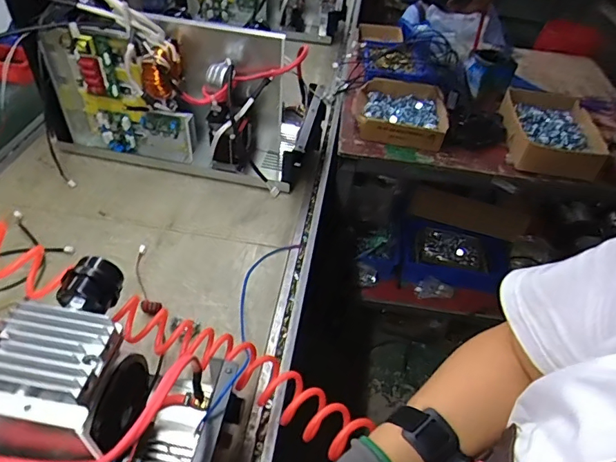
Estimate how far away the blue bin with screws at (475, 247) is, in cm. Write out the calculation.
Edges: (401, 249), (509, 261)
Physical span ≈ 32.7 cm
Apparent span = √((509 - 401)² + (261 - 249)²) = 109 px
Focal length ≈ 460 px
Depth = focal length · physical span / apparent span = 460 · 32.7 / 109 = 138.0 cm
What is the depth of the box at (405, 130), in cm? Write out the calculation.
Edges: (351, 108), (449, 124)
Physical span ≈ 23.1 cm
Apparent span = √((449 - 351)² + (124 - 108)²) = 99 px
Depth = focal length · physical span / apparent span = 460 · 23.1 / 99 = 107.3 cm
